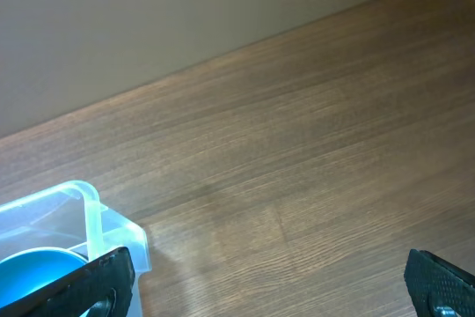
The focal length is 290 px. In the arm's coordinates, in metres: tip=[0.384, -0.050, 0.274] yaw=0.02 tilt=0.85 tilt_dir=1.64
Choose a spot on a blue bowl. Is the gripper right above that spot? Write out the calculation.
Blue bowl: at (33, 268)
Spot straight below the gripper: (288, 279)
Error right in the picture ≈ -0.298 m
Error up in the picture ≈ 0.008 m
Picture right, in the arm's axes = (cos(yaw), sin(yaw)) = (cos(0.02), sin(0.02)) = (1.000, 0.020)
Picture up, in the arm's axes = (-sin(yaw), cos(yaw)) = (-0.020, 1.000)
Move = error right × picture right + error up × picture up = -0.298 × (1.000, 0.020) + 0.008 × (-0.020, 1.000) = (-0.298, 0.002) m
Goal = tip + move = (0.384, -0.050) + (-0.298, 0.002) = (0.086, -0.048) m
Length of the move = √((-0.298)² + 0.002²) = 0.298 m
Lined up (within 0.02 m)? 0.298 ≥ 0.02, so no
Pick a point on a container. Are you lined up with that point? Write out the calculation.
Container: at (59, 218)
Spot straight below the gripper: (288, 279)
Error right in the picture ≈ -0.254 m
Error up in the picture ≈ 0.058 m
Picture right, in the arm's axes = (cos(yaw), sin(yaw)) = (cos(0.02), sin(0.02)) = (1.000, 0.020)
Picture up, in the arm's axes = (-sin(yaw), cos(yaw)) = (-0.020, 1.000)
Move = error right × picture right + error up × picture up = -0.254 × (1.000, 0.020) + 0.058 × (-0.020, 1.000) = (-0.255, 0.053) m
Goal = tip + move = (0.384, -0.050) + (-0.255, 0.053) = (0.129, 0.003) m
Length of the move = √((-0.255)² + 0.053²) = 0.260 m
Lined up (within 0.02 m)? 0.260 ≥ 0.02, so no
